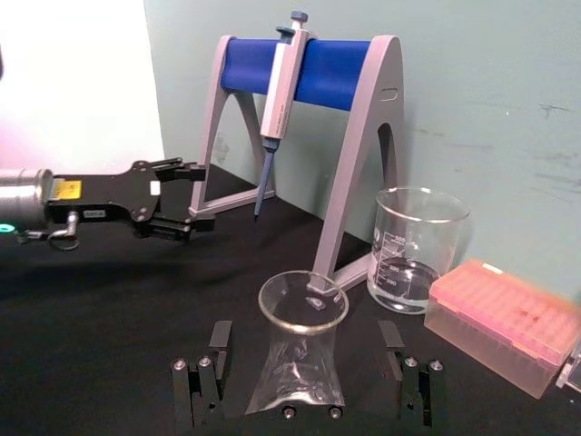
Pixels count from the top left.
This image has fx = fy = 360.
[INFO] shallower of the flask at (300, 364) and pixel (158, 321): flask at (300, 364)
[INFO] the flask at (300, 364) ↔ pixel (529, 291) distance (inches): 11
[INFO] range to pixel (19, 343) (inches): 13
